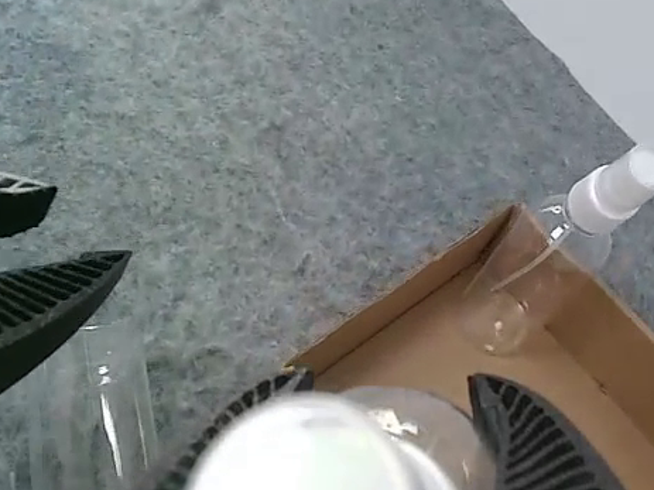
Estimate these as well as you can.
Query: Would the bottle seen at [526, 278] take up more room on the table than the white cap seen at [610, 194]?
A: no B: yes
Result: B: yes
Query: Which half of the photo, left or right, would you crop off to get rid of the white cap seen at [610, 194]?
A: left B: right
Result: B: right
